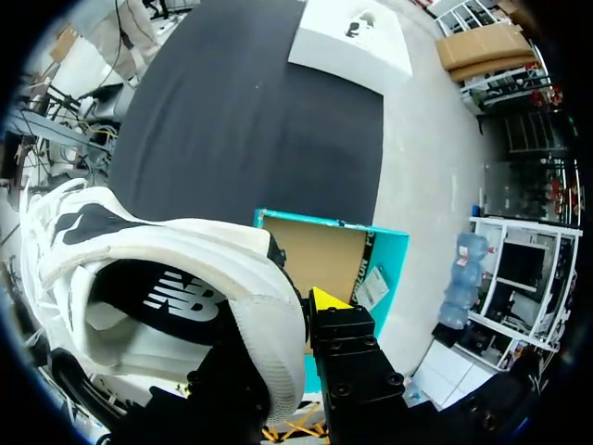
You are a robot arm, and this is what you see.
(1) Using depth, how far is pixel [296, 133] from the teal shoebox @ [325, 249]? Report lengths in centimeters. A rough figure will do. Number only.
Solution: 28
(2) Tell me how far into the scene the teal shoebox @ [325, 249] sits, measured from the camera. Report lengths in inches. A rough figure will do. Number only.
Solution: 18
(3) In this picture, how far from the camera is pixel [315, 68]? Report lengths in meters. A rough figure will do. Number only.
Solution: 0.42
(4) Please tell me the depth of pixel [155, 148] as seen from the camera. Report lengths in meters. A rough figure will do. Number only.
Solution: 0.34
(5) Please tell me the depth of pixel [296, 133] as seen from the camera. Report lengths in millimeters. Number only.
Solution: 427
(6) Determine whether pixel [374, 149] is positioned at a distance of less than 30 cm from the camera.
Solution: No.
